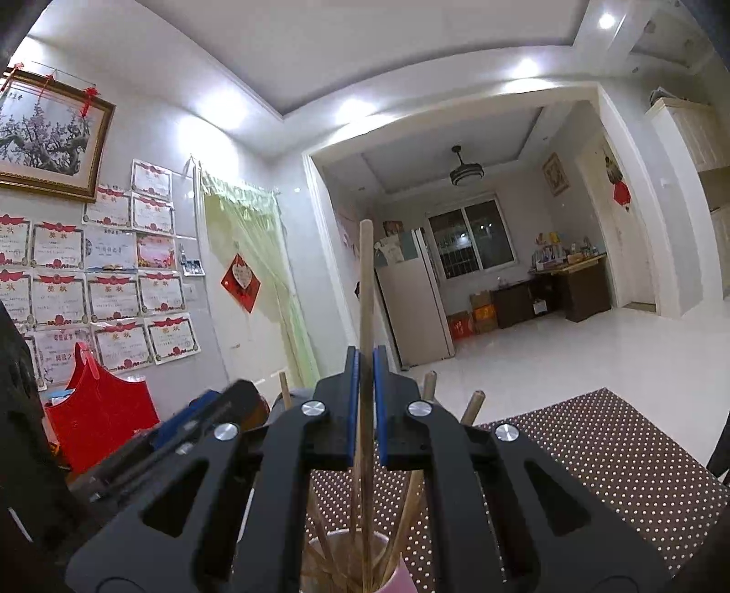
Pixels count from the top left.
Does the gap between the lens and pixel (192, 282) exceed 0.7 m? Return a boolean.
True
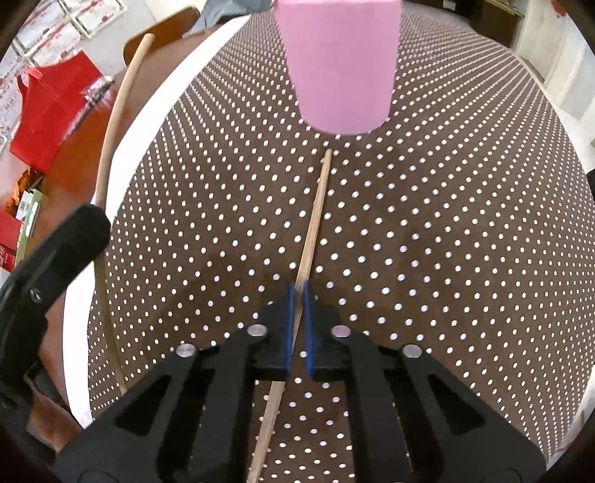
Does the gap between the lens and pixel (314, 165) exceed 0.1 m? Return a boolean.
True
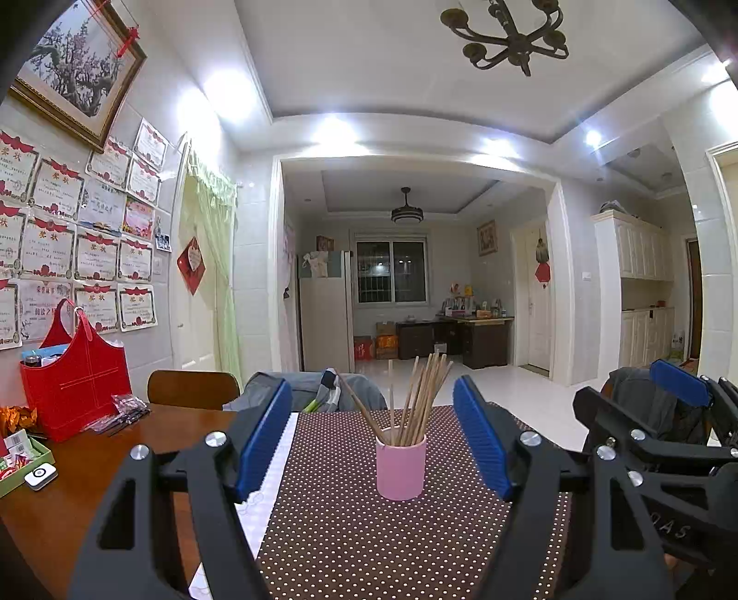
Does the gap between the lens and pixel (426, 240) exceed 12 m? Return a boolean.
False
